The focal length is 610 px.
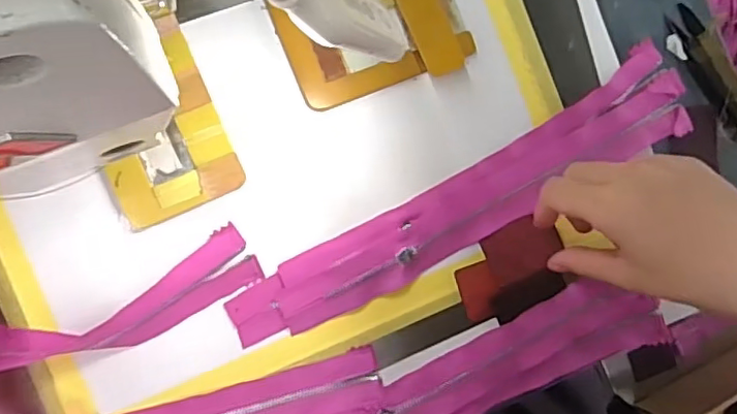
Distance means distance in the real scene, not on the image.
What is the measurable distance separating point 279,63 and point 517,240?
0.185 meters

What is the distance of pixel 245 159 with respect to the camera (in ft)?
1.197

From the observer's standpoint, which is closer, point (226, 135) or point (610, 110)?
point (226, 135)

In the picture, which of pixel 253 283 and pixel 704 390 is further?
pixel 704 390

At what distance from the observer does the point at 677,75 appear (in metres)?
0.411

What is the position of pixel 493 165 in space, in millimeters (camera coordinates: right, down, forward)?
(80, -26, 393)

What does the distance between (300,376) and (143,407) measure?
0.304 feet

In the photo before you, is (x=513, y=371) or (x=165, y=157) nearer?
(x=165, y=157)

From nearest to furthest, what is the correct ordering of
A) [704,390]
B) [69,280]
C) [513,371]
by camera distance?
[69,280], [513,371], [704,390]

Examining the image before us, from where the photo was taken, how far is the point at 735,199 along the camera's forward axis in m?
0.302

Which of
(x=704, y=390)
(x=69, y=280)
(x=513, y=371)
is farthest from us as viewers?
(x=704, y=390)

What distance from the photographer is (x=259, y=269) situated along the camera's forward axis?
36.6 cm

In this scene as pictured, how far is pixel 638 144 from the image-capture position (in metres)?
0.407

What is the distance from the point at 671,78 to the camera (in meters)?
0.409

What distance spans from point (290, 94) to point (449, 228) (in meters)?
0.128

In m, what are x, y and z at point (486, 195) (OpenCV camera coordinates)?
(0.074, -0.007, 0.388)

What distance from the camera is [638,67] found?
40.9 cm

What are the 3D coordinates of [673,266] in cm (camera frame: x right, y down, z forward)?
(14.9, 2.9, 30.4)

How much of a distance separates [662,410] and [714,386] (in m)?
0.062

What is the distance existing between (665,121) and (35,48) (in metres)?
0.390

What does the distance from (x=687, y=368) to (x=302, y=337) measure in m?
0.516

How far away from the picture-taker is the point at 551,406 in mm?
536

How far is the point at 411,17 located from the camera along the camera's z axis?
37.4 cm
